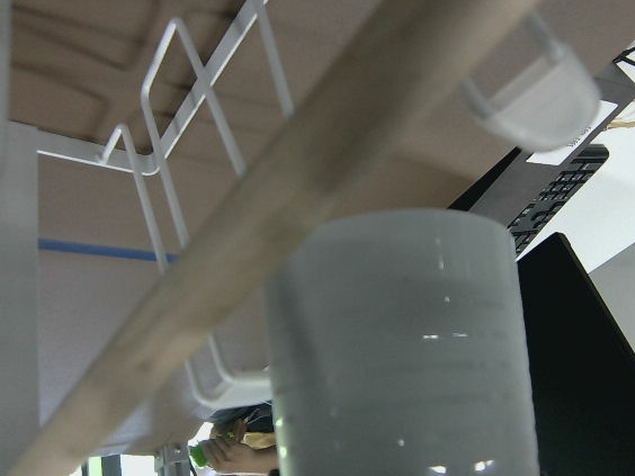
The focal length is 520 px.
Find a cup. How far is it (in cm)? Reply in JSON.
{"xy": [401, 379], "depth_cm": 10.3}
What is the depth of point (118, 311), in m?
0.394
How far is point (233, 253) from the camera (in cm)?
7.6
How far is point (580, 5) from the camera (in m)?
0.304
